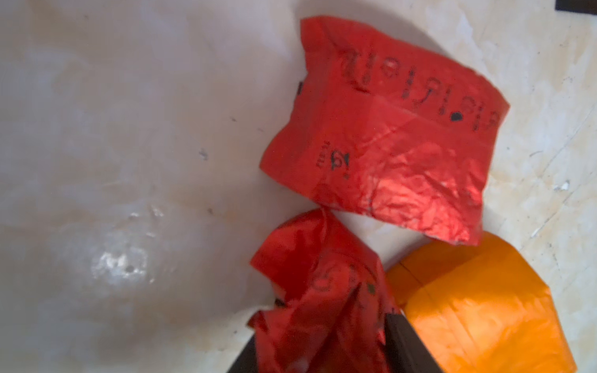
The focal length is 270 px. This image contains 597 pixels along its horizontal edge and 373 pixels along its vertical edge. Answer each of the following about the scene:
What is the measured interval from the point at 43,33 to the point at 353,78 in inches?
3.46

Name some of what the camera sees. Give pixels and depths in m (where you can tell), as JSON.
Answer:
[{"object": "orange foil sachet", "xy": [483, 313], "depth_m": 0.105}, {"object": "crumpled red sachet", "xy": [319, 280]}, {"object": "flat red sachet", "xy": [384, 136], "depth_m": 0.080}]

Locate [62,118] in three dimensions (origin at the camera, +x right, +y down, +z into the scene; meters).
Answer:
(-0.068, -0.019, 0.087)

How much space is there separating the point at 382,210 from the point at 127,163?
8.3 cm

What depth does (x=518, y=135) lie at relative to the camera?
12.8cm

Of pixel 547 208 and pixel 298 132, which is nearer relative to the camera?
pixel 298 132

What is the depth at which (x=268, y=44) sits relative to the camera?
95 mm

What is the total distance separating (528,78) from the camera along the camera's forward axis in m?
0.123

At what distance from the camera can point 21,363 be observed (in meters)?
0.096

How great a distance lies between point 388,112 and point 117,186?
8.8cm

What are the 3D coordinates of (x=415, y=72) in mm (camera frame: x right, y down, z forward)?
(36, -33, 77)

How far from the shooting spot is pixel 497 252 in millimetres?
109

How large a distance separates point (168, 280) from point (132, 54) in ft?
0.232

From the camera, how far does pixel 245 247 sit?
10.5cm

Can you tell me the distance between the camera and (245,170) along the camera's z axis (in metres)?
0.101

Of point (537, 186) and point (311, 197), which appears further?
point (537, 186)

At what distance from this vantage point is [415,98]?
3.08 inches
